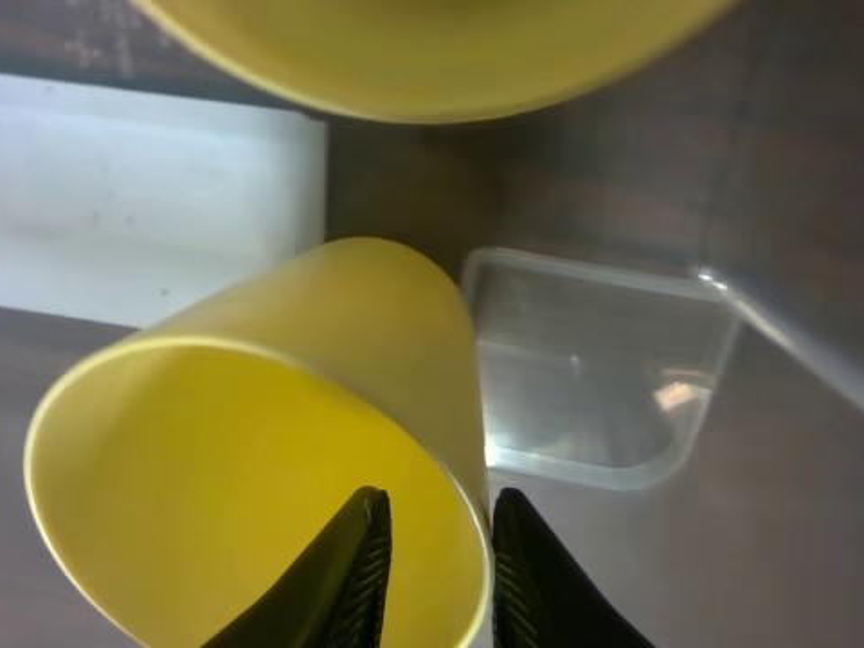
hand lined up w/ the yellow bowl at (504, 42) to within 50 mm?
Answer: No
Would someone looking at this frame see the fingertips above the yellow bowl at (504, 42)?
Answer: No
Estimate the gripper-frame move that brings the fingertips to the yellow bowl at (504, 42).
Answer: 16 mm to the right, 74 mm up, 78 mm forward
